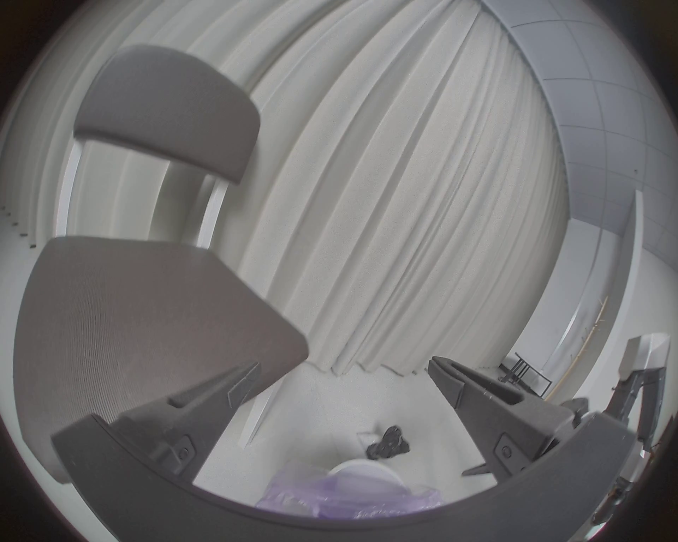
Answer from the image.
Question: How far back from the lens is the surface at (489, 308) in m? Answer in JSON.
Answer: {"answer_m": 1.127}

Question: Estimate the camera's range to the surface at (457, 126). Give it in m. Answer in JSON.
Answer: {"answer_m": 0.556}

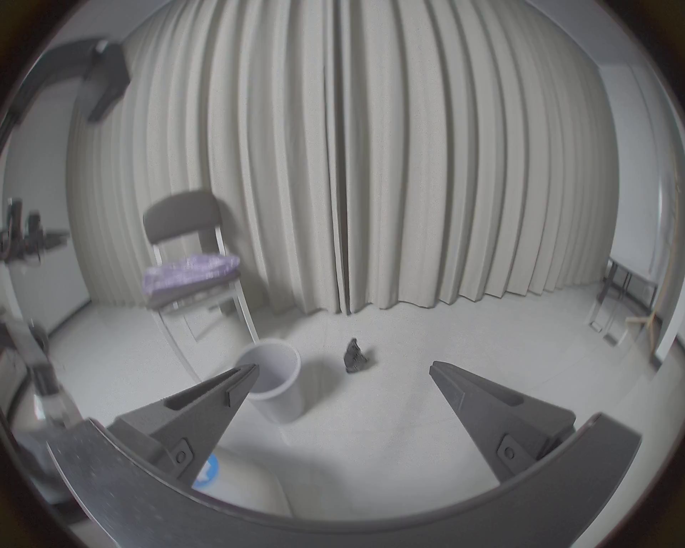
Question: How far back from the lens is the surface at (324, 248) in m? Answer in JSON.
Answer: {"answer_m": 0.958}

Question: Estimate the camera's range to the surface at (474, 365). Give it in m. Answer in JSON.
Answer: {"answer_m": 0.653}

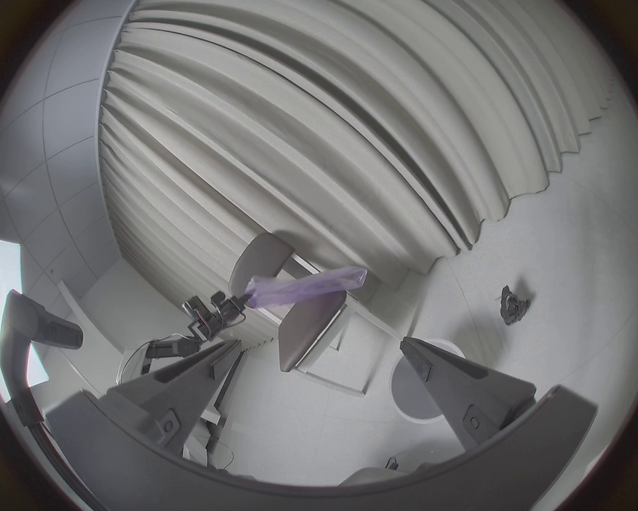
Question: How far back from the lens is the surface at (326, 291) in m? Answer in JSON.
Answer: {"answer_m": 0.566}

Question: Estimate the camera's range to the surface at (210, 160). Give it in m. Answer in JSON.
Answer: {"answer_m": 0.751}

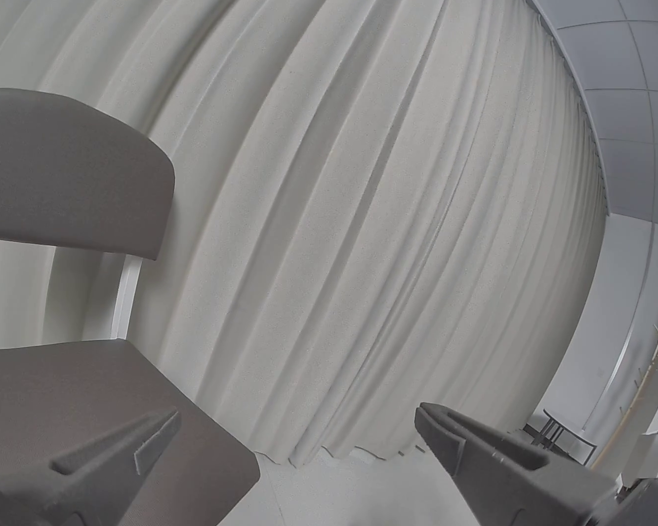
Question: How far back from the lens is the surface at (379, 301) in m? Answer in JSON.
Answer: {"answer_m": 0.748}

Question: Estimate the camera's range to the surface at (191, 141). Give it in m. Answer in JSON.
Answer: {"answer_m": 0.464}

